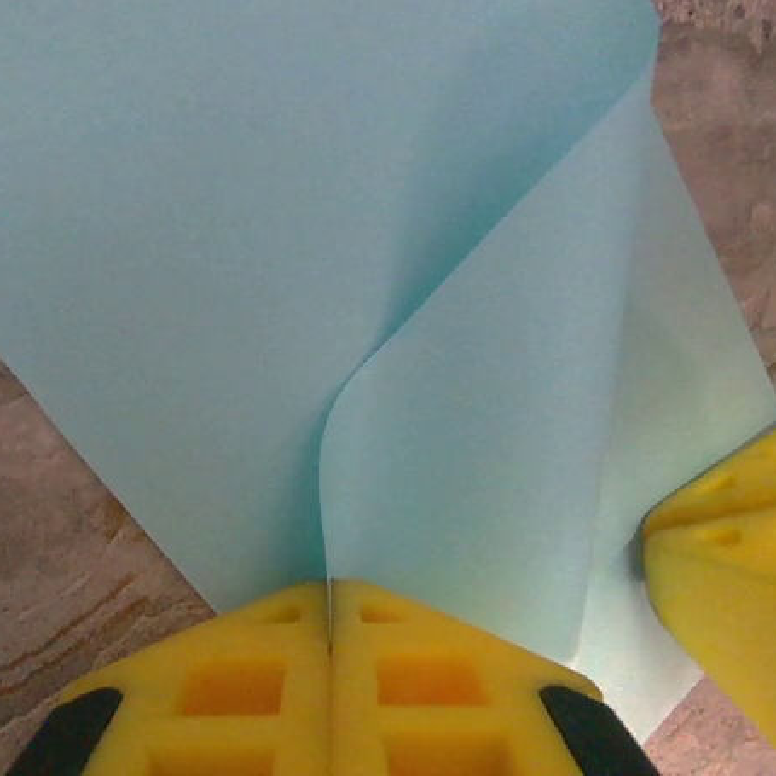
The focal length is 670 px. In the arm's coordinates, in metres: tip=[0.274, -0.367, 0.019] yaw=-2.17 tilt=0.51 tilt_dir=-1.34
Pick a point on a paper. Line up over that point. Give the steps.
Paper: pixel (190, 183)
Spot straight below the gripper: (322, 614)
Offset right in the image ≈ -0.018 m
Offset up in the image ≈ 0.058 m
Image right, in the arm's axes = (cos(yaw), sin(yaw)) = (cos(-2.17), sin(-2.17)) = (-0.564, -0.826)
Image up, in the arm's axes = (-sin(yaw), cos(yaw)) = (0.826, -0.564)
Move = offset right × image right + offset up × image up = -0.018 × (-0.564, -0.826) + 0.058 × (0.826, -0.564) = (0.058, -0.018) m
Target = tip + move = (0.274, -0.367) + (0.058, -0.018) = (0.332, -0.385) m
Length of the move = √(0.058² + (-0.018)²) = 0.061 m
Already lined up (within 0.02 m)? 0.061 ≥ 0.02, so no
